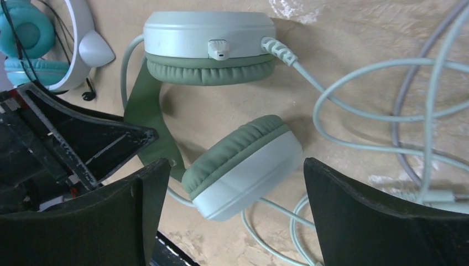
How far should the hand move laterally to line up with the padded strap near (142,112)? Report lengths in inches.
4.5 left
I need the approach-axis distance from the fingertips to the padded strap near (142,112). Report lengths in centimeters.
11.9
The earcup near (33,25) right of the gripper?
No
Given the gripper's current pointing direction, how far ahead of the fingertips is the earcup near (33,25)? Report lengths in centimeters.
28.5
